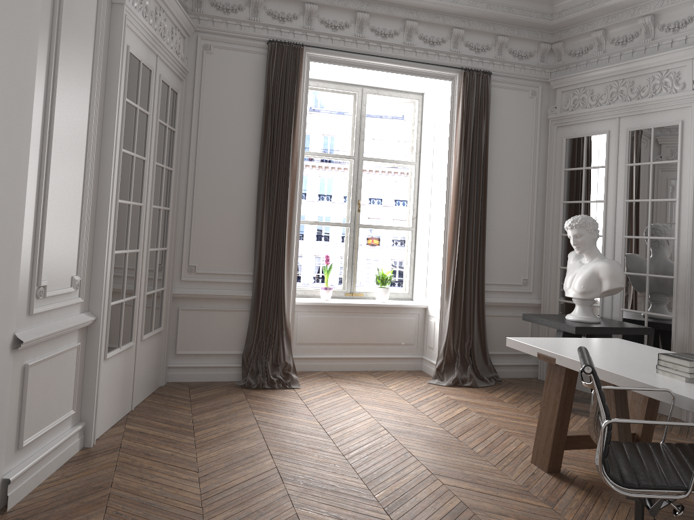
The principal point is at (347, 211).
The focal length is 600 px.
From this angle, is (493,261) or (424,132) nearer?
(493,261)

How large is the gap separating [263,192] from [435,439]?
2.56m

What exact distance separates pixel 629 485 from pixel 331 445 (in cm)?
210

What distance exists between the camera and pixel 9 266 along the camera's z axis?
2647 millimetres

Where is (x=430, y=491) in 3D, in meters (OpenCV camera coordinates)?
(0.46, 1.53, 3.27)

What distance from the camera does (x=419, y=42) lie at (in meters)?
5.99

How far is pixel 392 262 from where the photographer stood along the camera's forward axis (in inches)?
374

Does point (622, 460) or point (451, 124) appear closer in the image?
point (622, 460)

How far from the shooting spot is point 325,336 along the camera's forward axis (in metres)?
6.03

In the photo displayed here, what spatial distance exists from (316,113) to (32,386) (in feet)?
22.6

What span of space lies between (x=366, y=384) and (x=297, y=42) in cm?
327

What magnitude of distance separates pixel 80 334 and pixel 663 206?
4.72 metres

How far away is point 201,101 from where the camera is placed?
17.7 ft

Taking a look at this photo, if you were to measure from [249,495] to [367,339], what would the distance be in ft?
10.4

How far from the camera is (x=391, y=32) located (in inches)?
232

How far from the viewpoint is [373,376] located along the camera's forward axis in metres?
5.89

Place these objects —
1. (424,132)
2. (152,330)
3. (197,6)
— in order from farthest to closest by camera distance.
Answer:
(424,132), (197,6), (152,330)

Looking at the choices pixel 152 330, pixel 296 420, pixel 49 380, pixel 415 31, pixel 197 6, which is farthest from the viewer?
pixel 415 31

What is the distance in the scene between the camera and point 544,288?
623 centimetres

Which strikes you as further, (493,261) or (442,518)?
(493,261)

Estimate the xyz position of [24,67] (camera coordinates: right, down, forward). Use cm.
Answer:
(-143, -64, 266)

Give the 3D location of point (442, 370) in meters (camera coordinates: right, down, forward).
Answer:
(0.92, 1.54, 5.81)

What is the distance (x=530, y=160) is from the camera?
635 cm
